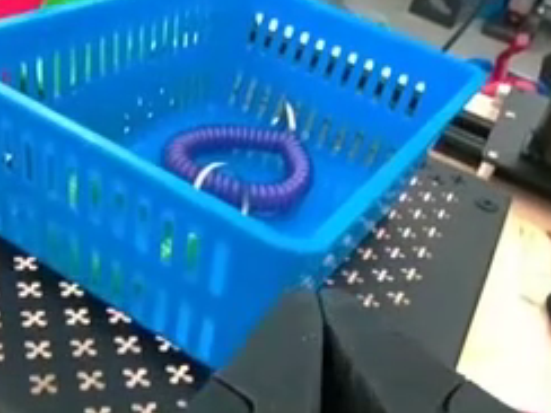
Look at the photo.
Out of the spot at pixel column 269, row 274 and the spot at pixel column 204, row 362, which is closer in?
spot at pixel column 269, row 274
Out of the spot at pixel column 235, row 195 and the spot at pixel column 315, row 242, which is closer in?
spot at pixel column 315, row 242
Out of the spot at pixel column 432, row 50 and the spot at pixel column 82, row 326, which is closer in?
spot at pixel column 82, row 326
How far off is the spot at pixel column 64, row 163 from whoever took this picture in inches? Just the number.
6.6
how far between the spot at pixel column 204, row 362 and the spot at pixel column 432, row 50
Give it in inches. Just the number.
5.7
